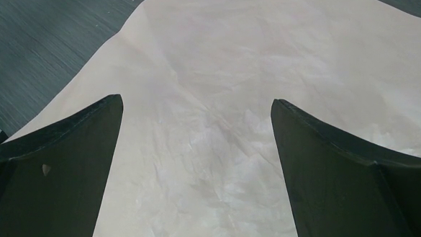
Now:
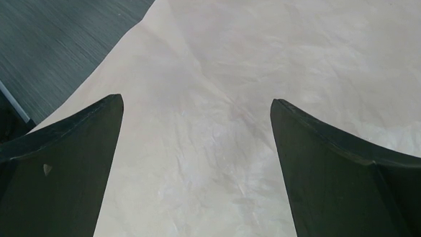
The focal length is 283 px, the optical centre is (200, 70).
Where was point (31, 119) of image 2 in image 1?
[2, 131]
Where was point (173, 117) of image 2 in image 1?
[150, 126]
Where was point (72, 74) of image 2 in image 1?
[47, 85]
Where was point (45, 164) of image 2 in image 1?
on the gripper
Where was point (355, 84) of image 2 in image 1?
[320, 91]
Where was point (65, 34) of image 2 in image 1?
[41, 45]
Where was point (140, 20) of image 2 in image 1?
[118, 31]
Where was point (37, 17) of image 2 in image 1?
[10, 27]
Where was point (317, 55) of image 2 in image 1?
[285, 64]
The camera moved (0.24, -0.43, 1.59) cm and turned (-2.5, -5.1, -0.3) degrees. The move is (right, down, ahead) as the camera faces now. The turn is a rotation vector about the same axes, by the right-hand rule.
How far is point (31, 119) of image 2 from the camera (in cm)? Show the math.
In image 1: (2, 131)
Lens distortion: small
Corrected for the turn = (2, 131) rotated by (2.5, 5.1, 0.3) degrees = (39, 114)
Parallax in x = 39 - 31 = 8 px, too small to triangulate
Depth: about 44.0 cm
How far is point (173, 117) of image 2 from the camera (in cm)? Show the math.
In image 1: (150, 126)
Lens distortion: small
Corrected for the turn = (150, 126) rotated by (2.5, 5.1, 0.3) degrees = (176, 112)
Parallax in y = 112 - 117 = -5 px, too small to triangulate
Depth: about 36.9 cm
